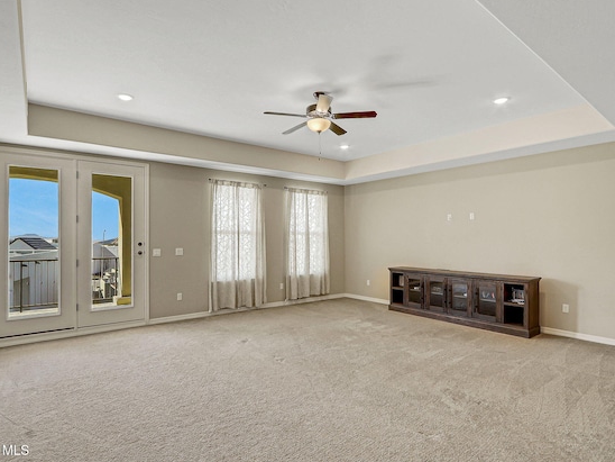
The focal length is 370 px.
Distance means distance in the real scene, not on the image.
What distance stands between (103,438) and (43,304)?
10.2ft

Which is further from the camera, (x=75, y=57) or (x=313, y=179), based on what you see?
(x=313, y=179)

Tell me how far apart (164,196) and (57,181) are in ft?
4.50

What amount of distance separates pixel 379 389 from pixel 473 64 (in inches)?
114

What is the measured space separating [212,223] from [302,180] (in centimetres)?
209

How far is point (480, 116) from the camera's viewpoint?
14.9 feet

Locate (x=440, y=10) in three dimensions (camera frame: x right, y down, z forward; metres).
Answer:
(0.86, -1.42, 2.40)

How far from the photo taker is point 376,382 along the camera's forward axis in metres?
3.34

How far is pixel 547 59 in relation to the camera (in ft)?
8.12

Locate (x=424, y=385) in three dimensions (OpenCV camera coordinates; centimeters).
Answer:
(104, 136, 328)

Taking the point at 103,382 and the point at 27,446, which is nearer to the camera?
the point at 27,446

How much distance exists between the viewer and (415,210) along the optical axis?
22.1 ft

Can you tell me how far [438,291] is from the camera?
19.4 ft

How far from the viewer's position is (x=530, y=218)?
5257 millimetres

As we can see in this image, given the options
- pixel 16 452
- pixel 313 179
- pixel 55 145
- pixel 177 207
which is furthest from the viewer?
pixel 313 179

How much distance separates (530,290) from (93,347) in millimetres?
5494

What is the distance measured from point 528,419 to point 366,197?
5458 millimetres

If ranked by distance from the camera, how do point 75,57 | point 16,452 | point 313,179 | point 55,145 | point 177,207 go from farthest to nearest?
point 313,179 → point 177,207 → point 55,145 → point 75,57 → point 16,452

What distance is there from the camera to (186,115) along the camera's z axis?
453cm

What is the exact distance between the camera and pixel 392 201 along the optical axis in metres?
7.16

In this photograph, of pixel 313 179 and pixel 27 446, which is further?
pixel 313 179

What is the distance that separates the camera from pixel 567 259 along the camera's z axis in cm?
489

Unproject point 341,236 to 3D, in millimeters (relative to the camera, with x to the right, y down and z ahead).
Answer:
(756, 124, 8159)
